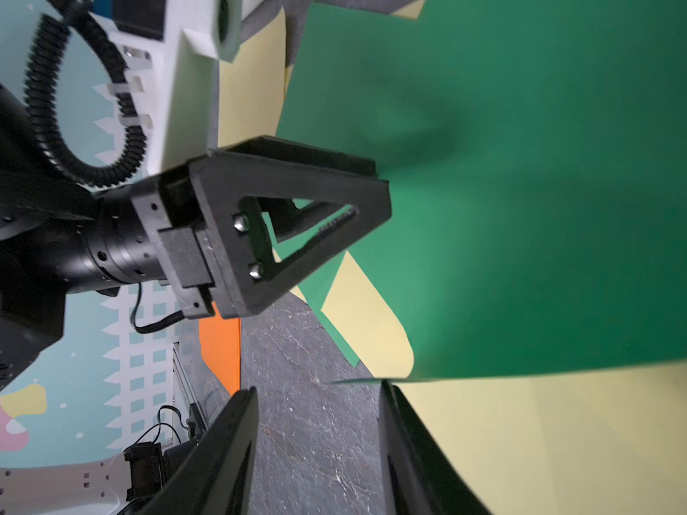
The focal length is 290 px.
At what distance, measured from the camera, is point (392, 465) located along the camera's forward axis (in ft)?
0.281

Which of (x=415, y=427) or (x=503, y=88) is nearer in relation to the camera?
(x=415, y=427)

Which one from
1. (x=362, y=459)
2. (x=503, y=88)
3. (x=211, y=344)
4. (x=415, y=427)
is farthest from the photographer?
(x=211, y=344)

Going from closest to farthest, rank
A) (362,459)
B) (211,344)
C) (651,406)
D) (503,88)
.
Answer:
(651,406) → (503,88) → (362,459) → (211,344)

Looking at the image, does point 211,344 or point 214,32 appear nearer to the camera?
point 214,32

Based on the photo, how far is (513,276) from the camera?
134mm

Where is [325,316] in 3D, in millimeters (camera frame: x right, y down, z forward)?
(-16, 44, 232)

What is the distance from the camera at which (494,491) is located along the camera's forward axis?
0.478ft

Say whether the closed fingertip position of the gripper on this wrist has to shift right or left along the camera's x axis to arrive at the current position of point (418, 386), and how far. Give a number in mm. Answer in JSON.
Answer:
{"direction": "right", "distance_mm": 52}

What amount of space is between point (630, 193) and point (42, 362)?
2.907ft

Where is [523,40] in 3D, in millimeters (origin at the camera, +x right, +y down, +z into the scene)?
(74, -84, 126)

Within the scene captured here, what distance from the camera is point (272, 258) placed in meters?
0.137

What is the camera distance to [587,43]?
11.3 cm

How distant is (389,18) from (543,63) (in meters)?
0.096

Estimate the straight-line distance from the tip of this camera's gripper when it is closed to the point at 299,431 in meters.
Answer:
0.206

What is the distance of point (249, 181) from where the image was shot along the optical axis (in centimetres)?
11.1

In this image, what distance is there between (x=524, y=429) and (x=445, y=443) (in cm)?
4.3

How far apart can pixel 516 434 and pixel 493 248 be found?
0.077 metres

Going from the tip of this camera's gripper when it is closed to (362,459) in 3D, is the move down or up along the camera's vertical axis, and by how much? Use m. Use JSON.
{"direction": "down", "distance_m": 0.085}

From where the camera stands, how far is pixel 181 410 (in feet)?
2.150

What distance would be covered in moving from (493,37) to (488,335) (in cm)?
12.6

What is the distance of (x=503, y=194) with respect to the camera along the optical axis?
0.136m

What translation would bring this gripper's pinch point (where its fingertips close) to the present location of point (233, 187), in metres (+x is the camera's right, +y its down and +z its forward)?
(-0.034, -0.074, 0.014)

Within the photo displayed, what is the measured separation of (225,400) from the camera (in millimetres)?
427

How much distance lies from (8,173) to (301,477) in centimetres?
29.9

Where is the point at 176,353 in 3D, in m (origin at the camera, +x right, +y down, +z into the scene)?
(-0.432, 0.229, 0.702)

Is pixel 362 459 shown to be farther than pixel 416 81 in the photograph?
Yes
